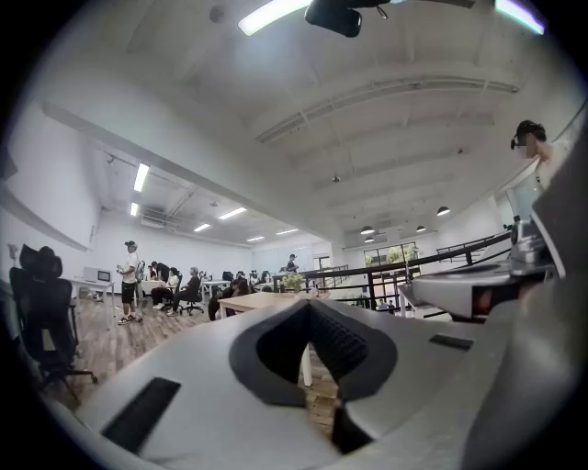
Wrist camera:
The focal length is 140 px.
<question>Of the two, the surface at (x=188, y=294) and the flowers near (x=294, y=282), which one is farther back? Answer in a sentence.</question>
<answer>I'd go with the surface at (x=188, y=294).</answer>
<question>For the surface at (x=356, y=252) and the surface at (x=250, y=162), which is farther from the camera? Tell me briefly.</question>
<answer>Looks like the surface at (x=356, y=252).</answer>
<question>Estimate how far from the lens the surface at (x=212, y=184) is. In feet, please. Tell me briefly.</question>
<answer>4.6 feet, roughly.</answer>
<question>How far does the surface at (x=184, y=295) lie from the point of view of this shot, in feet? Answer in a sentence.</question>
<answer>It's about 9.0 feet away.</answer>
<question>Which of these two is further from the camera: the surface at (x=200, y=197), the surface at (x=373, y=300)? Tell me briefly.</question>
<answer>the surface at (x=200, y=197)</answer>
